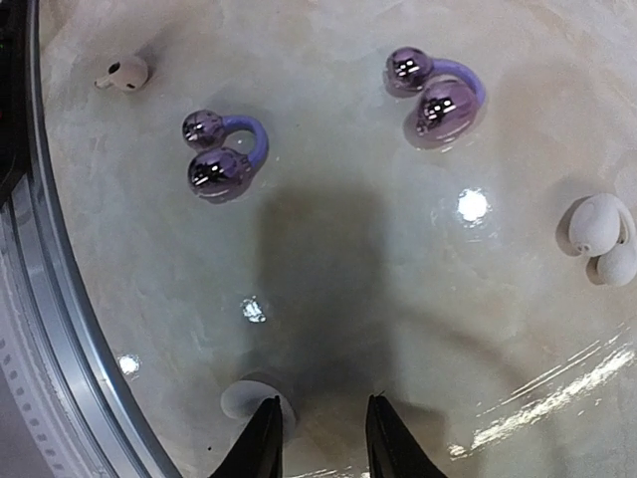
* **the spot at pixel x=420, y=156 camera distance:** 9 centimetres
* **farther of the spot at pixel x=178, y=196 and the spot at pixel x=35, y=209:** The spot at pixel x=35, y=209
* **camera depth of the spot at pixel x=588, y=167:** 8 centimetres
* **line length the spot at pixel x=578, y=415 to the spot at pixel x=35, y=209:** 25 centimetres
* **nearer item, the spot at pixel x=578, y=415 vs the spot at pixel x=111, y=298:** The spot at pixel x=578, y=415
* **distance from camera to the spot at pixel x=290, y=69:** 10 centimetres
